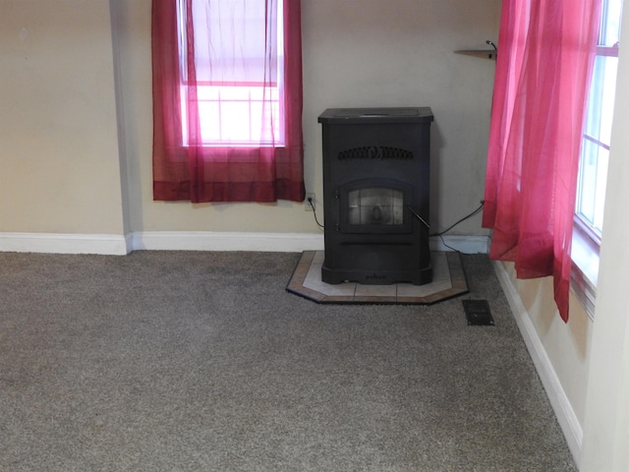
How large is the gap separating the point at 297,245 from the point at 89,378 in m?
1.88

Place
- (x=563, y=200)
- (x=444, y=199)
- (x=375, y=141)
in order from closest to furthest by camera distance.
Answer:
(x=563, y=200)
(x=375, y=141)
(x=444, y=199)

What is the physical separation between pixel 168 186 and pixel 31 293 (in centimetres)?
102

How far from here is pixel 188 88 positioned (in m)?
4.25

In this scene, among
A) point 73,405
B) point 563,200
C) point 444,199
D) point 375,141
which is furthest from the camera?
point 444,199

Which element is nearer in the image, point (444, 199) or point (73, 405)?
point (73, 405)

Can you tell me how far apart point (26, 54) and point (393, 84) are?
2.06 meters

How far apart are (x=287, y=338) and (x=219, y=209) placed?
1.51m

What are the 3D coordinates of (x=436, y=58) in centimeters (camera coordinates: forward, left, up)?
(423, -67, 97)

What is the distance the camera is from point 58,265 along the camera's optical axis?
4.30 metres

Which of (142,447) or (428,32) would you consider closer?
(142,447)

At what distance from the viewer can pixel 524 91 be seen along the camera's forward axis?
8.66ft

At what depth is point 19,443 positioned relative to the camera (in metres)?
2.44

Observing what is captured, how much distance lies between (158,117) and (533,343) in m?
2.44

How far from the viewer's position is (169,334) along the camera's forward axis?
3320 mm

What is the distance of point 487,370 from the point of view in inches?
115

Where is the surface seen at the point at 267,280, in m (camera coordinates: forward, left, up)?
(4.02, 0.24, -0.23)

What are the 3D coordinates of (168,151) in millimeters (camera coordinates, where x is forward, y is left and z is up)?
(4398, 830, 478)

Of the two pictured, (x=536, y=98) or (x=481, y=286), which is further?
(x=481, y=286)

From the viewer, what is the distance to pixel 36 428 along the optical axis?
254cm

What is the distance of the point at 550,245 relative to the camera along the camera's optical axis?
2.42 metres

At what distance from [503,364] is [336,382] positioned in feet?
2.18

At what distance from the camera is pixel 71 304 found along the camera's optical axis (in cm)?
370
